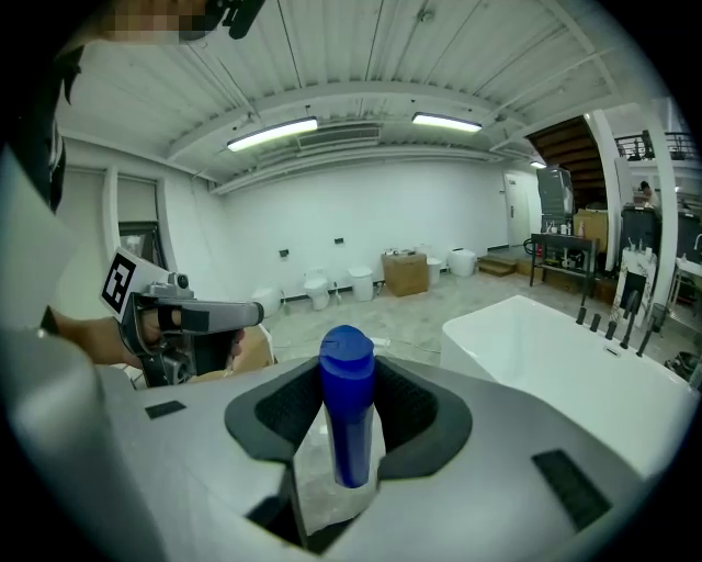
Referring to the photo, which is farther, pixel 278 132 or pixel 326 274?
pixel 326 274

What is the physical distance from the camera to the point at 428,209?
3.091 meters

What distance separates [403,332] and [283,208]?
298.3 cm

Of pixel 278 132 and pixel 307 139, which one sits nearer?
pixel 278 132

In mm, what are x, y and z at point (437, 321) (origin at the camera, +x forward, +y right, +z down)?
(1792, 1023, 504)

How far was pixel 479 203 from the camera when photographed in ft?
10.154

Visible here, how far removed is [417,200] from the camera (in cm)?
304.4

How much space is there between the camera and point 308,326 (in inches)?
88.24

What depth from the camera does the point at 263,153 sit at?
7.517 ft

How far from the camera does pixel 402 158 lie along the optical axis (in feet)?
8.973

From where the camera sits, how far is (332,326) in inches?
84.45

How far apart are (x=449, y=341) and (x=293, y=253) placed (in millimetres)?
3049

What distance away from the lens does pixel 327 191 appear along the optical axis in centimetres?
294.0

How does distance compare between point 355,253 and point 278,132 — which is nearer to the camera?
point 278,132

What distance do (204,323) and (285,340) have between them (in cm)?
209.8

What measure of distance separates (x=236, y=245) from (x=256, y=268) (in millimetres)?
653

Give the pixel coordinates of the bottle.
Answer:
[348, 412]

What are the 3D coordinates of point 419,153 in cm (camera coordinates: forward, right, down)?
(252.1, 128.7, -232.5)
